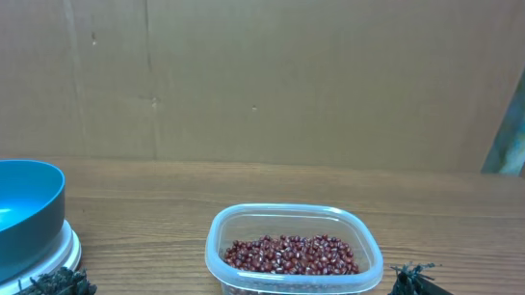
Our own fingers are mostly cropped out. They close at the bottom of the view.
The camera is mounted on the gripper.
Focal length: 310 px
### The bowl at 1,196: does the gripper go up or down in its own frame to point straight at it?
down

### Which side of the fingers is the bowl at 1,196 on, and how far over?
11.2 inches left

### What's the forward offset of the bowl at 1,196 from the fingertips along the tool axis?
9.7 inches

